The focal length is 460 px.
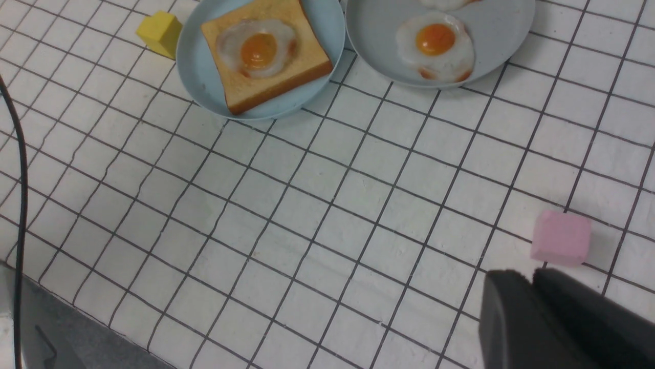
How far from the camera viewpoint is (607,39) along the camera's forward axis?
448 millimetres

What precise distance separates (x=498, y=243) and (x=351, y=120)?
18.2 cm

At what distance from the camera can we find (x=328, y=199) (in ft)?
1.46

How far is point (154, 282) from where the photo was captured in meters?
0.45

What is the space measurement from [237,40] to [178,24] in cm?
7.8

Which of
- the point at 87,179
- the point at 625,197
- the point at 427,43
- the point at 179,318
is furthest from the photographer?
the point at 87,179

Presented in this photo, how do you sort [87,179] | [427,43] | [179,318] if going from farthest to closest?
[87,179] > [427,43] > [179,318]

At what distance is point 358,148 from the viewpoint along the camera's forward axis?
456 millimetres

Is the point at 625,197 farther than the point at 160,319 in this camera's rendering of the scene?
No

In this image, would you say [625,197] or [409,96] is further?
[409,96]

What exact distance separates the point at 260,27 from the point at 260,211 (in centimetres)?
19.7

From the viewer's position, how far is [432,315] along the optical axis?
396mm

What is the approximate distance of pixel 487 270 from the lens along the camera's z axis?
0.40 m

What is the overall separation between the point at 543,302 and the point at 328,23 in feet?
1.50

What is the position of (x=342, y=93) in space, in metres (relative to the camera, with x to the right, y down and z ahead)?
(0.005, -0.102, 0.479)

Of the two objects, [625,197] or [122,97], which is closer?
[625,197]

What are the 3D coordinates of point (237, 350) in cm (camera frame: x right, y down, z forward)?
(-8.9, 14.1, 41.5)

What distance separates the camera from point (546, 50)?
0.46 m

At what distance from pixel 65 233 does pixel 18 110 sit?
0.18 m

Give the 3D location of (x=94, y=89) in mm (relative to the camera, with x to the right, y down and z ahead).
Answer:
(-281, -119, 540)

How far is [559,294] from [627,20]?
467 mm

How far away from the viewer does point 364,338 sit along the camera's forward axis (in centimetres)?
39.9

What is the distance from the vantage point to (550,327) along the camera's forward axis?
90 millimetres
